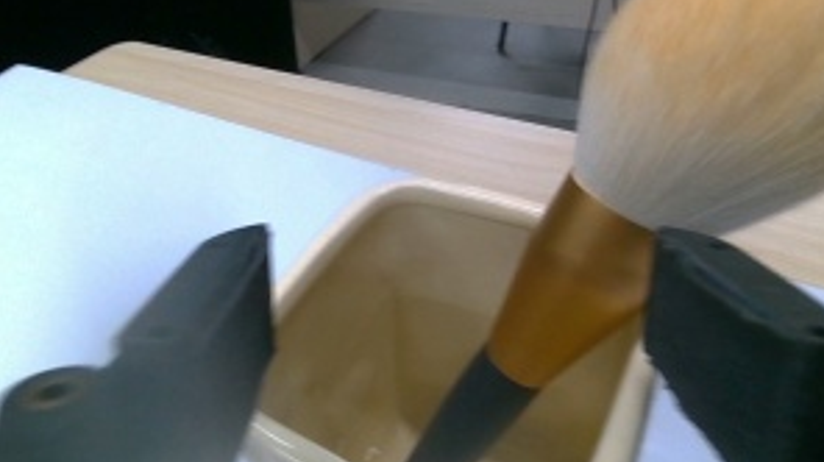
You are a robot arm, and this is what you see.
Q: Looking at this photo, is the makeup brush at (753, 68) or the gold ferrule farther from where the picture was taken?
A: gold ferrule
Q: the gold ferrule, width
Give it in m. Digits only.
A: 0.025
